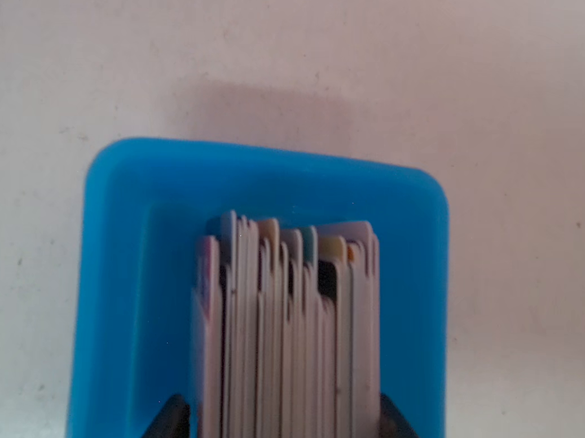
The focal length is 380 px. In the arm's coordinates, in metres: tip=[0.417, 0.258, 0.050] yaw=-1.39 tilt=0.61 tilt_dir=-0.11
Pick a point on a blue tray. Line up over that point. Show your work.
Blue tray: at (133, 240)
Where the gripper would land: (266, 417)
Gap right in the image ≈ -0.038 m
Gap up in the image ≈ 0.042 m
Image right, in the arm's axes = (cos(yaw), sin(yaw)) = (cos(-1.39), sin(-1.39)) = (0.180, -0.984)
Image up, in the arm's axes = (-sin(yaw), cos(yaw)) = (0.984, 0.180)
Move = gap right × image right + gap up × image up = -0.038 × (0.180, -0.984) + 0.042 × (0.984, 0.180) = (0.034, 0.045) m
Goal = tip + move = (0.417, 0.258) + (0.034, 0.045) = (0.451, 0.303) m
Distance to move = √(0.034² + 0.045²) = 0.056 m
Lined up already (within 0.02 m)? 0.056 ≥ 0.02, so no
